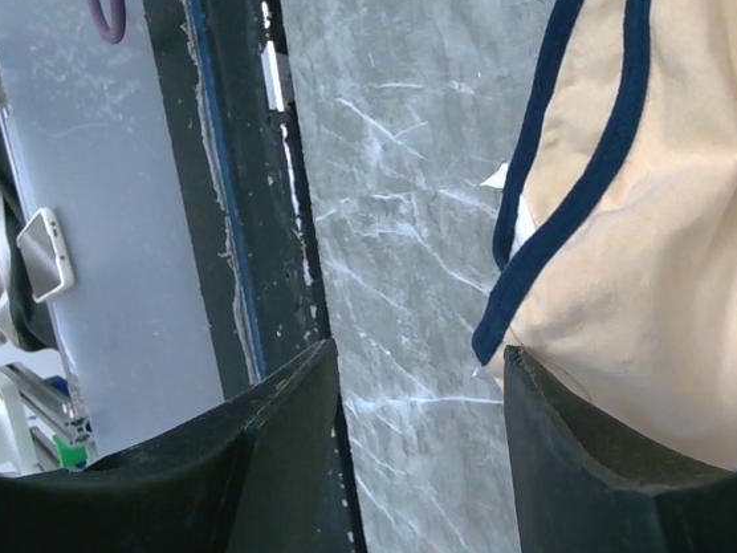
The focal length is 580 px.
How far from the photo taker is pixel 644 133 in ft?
0.428

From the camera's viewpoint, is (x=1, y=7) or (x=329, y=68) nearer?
(x=329, y=68)

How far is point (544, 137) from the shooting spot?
0.169 meters

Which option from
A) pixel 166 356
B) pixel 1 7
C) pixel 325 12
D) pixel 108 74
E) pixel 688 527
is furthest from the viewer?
pixel 1 7

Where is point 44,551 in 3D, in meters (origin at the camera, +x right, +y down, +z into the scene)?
(-0.025, 0.021, 0.048)

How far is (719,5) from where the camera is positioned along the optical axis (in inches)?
4.69

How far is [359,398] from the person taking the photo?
0.909 feet

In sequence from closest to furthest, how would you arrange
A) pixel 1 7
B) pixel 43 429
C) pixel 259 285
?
pixel 259 285
pixel 1 7
pixel 43 429

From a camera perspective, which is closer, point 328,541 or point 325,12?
point 325,12

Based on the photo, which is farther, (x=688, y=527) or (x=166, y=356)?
(x=166, y=356)

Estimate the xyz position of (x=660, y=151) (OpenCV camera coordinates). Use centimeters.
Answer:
(6.8, -2.9, 12.7)

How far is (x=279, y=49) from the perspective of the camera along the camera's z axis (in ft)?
0.878

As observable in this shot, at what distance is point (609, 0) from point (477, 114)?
0.054 metres

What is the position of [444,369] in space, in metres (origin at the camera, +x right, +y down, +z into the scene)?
(0.031, 0.037, 0.227)

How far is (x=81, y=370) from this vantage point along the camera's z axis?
673 millimetres

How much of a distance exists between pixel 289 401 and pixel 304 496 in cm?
2.3

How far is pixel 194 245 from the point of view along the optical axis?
36.7 centimetres

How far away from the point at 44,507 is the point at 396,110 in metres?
0.192

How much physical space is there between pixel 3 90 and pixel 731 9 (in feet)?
2.339

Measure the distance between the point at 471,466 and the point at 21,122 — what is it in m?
0.600

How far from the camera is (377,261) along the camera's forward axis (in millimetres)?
245

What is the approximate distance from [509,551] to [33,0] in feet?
1.786

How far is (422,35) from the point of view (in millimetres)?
200
